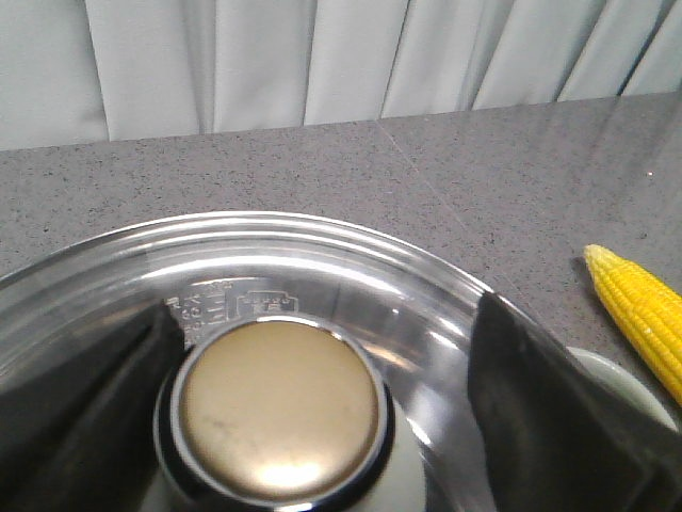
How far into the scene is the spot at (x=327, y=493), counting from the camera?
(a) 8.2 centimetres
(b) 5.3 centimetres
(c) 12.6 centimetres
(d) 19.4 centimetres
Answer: a
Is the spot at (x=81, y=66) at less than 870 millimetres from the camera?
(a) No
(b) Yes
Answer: b
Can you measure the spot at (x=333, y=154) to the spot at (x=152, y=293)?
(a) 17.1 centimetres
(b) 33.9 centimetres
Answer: b
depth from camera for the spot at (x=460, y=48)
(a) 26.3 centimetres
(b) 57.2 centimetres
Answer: b
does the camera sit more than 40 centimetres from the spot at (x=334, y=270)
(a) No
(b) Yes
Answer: a
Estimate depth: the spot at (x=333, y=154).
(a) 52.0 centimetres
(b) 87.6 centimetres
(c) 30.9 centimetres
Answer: a
